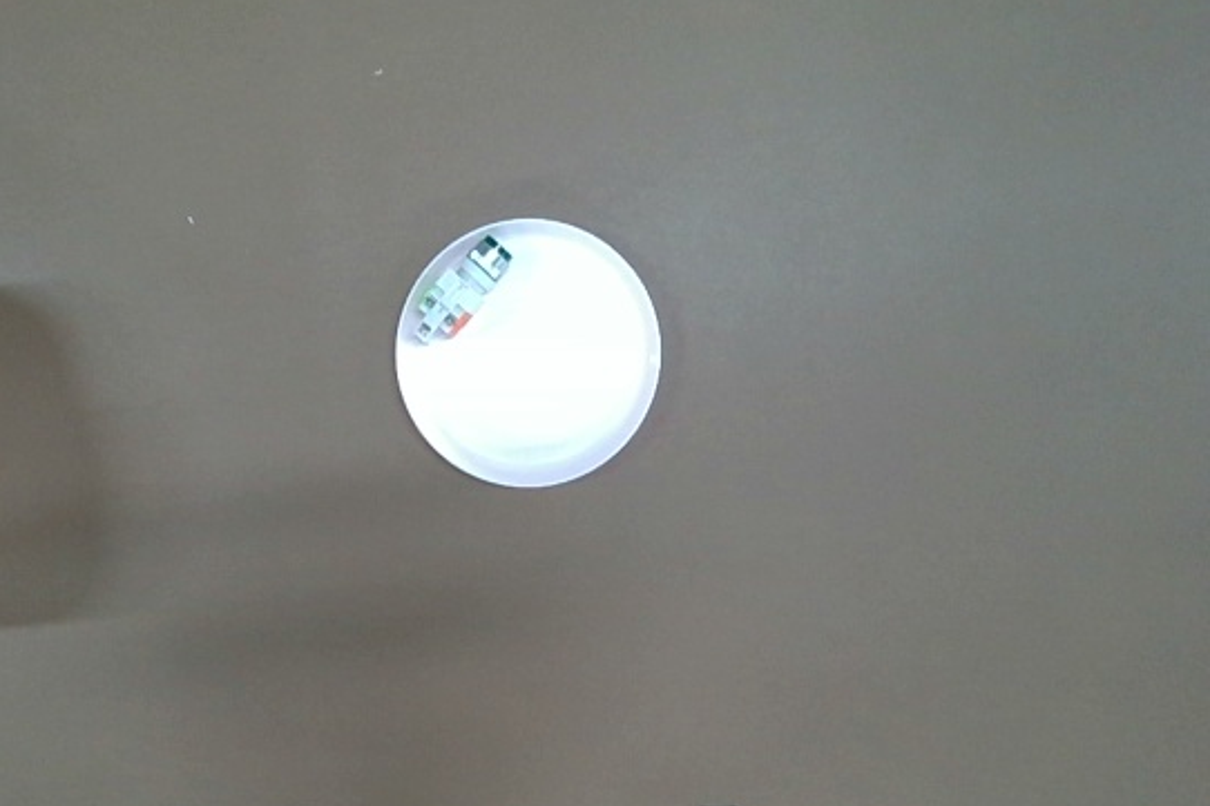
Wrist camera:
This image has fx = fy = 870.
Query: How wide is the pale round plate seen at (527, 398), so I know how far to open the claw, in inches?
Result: The breadth of the pale round plate seen at (527, 398) is about 7.2 in.
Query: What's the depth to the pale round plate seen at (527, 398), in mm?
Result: Along the camera's viewing axis, the pale round plate seen at (527, 398) is 618 mm out.
